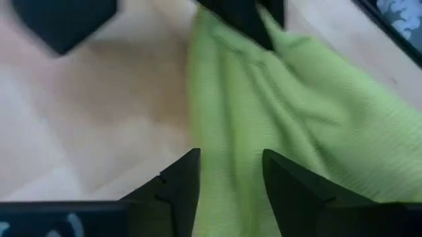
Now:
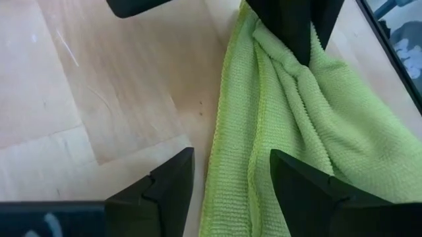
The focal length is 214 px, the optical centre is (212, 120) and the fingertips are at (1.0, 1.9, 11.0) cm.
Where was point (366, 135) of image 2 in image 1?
[341, 106]
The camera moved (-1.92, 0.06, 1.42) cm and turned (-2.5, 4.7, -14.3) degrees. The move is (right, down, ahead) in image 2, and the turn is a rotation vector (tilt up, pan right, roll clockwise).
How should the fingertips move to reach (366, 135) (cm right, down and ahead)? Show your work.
Match in image 1: (341, 106)
Lens distortion: small
Without the rotation = (341, 106) rotated by (2.5, -4.7, 14.3) degrees = (319, 126)
Parallax in x = 319 − 366 = -47 px
Pixels from centre = 319 − 212 = 107 px
Depth = (focal length × move right − pixels from centre × move ahead) / parallax = (214 × (-1.92) − 107 × 1.42) / (-47) = (-410.88 − 151.94) / (-47) = -562.82 / (-47) = 12.0 cm
Right of the camera = (x − centre x) × depth / focal length = (366 − 212) × 12.0 / 214 = 8.6 cm
Down from the camera = (y − centre y) × depth / focal length = (135 − 120) × 12.0 / 214 = 0.8 cm
Offset = (right, down, depth) − fingertips = (8.6, 0.8, 12.0) − (1.0, 1.9, 11.0) = (7.6, -1.1, 1.0) cm
Between the fingers? no
